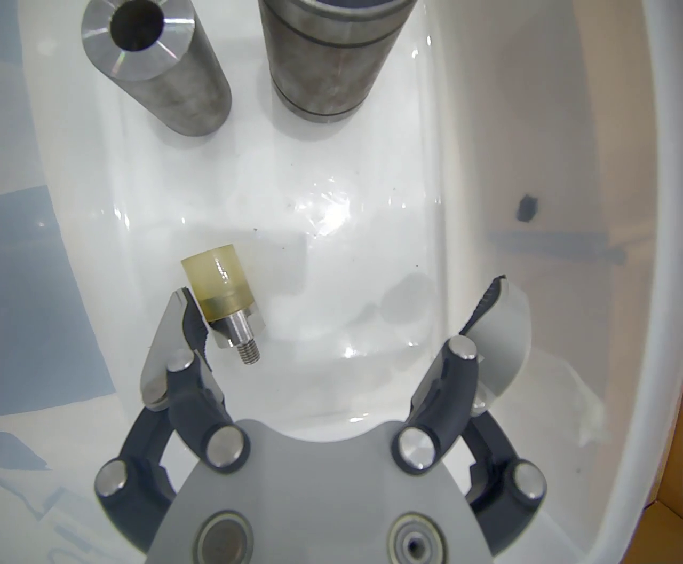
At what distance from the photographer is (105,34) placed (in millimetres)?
71

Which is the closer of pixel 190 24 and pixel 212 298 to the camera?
pixel 190 24

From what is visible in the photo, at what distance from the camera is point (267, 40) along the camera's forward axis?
0.293 feet

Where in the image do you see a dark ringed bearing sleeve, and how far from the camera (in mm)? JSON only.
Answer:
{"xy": [330, 54], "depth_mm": 76}

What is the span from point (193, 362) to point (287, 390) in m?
0.082

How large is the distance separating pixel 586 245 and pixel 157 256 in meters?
0.184

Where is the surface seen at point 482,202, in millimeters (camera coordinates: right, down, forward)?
(76, -35, 126)

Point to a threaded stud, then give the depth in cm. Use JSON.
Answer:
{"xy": [217, 288], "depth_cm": 11.2}

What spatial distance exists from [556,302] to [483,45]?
113 mm

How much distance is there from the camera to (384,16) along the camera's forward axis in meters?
0.064

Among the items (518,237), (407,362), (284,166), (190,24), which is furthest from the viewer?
(407,362)

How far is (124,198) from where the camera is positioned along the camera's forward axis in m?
0.124

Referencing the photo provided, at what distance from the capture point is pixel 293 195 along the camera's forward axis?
0.133 m

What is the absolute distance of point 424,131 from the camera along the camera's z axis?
134mm

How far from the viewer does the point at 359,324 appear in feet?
0.485

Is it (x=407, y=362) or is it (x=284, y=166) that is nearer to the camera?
(x=284, y=166)

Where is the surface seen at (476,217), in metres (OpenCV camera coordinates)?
(0.077, -0.029, 0.132)

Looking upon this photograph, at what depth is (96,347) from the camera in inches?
5.29
